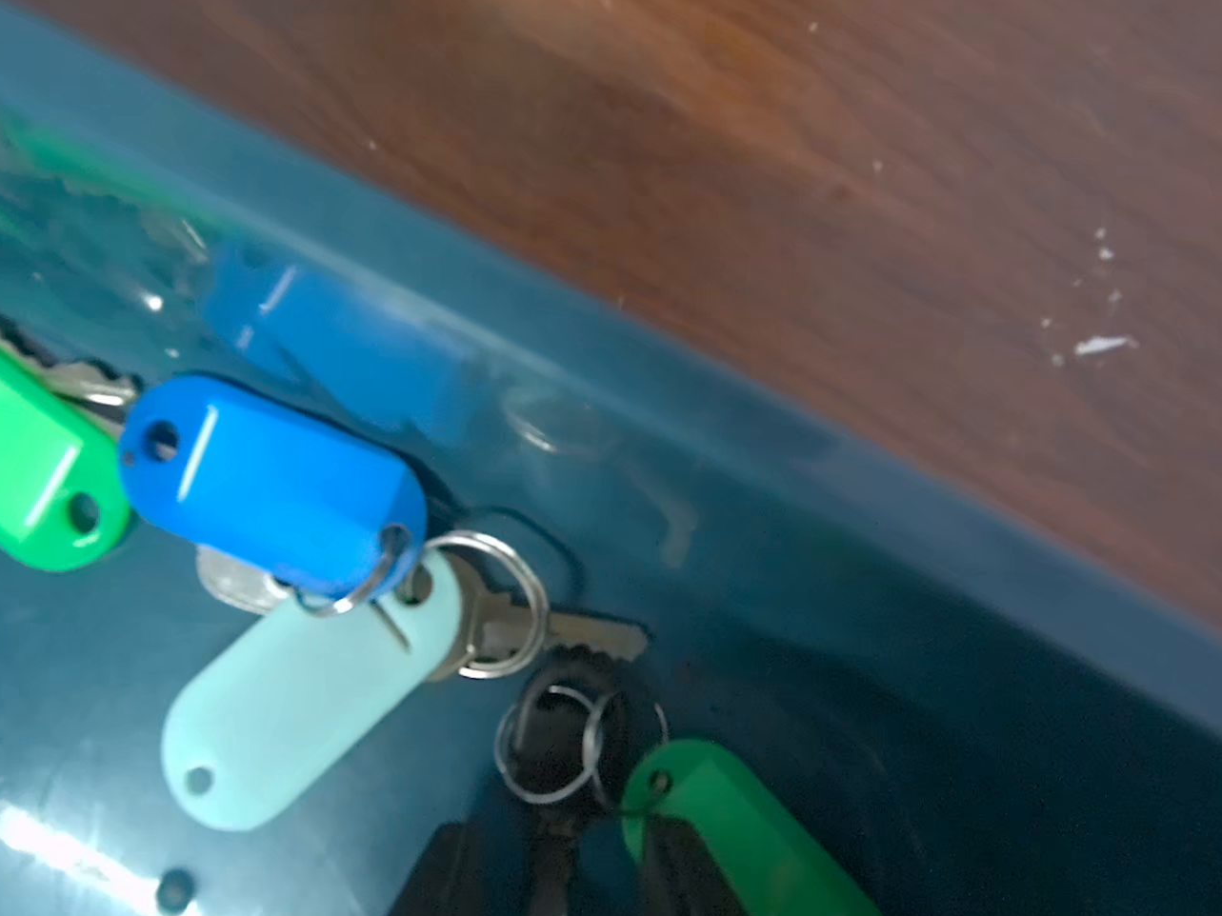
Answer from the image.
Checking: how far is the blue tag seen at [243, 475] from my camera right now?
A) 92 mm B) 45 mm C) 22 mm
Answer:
A) 92 mm
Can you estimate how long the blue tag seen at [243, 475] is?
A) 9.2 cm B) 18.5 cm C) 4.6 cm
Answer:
C) 4.6 cm
